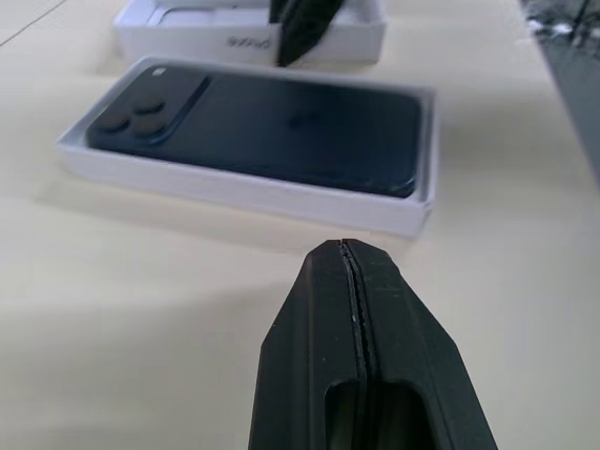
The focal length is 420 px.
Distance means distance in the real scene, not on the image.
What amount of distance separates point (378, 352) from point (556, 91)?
0.880 feet

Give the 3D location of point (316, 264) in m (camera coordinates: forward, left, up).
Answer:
(0.080, -0.003, -0.008)

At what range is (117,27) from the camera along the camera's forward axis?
0.262 meters

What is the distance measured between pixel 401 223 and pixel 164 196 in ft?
0.350

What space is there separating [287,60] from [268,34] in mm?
19

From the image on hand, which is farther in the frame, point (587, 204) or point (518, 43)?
point (518, 43)

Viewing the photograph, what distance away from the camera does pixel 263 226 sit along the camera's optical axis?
179 mm

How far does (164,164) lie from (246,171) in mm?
35

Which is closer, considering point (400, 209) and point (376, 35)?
point (400, 209)

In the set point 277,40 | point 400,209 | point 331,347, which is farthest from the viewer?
point 277,40

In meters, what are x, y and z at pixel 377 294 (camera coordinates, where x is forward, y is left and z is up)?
(0.071, -0.013, -0.012)

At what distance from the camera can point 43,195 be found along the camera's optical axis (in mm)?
194

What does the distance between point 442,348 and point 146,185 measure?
15.6 cm

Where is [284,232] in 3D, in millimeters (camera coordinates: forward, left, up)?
(176, 7, -3)

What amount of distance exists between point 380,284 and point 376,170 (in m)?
0.101

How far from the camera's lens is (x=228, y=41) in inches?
10.10

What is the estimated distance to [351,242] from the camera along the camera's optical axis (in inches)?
3.50

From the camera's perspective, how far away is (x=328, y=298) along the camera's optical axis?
0.070m

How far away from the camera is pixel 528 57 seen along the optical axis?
28.8cm

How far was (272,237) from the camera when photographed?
174 mm

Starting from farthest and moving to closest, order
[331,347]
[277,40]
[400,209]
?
[277,40]
[400,209]
[331,347]

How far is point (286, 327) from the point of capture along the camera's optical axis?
2.78 inches

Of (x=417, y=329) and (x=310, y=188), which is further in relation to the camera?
(x=310, y=188)
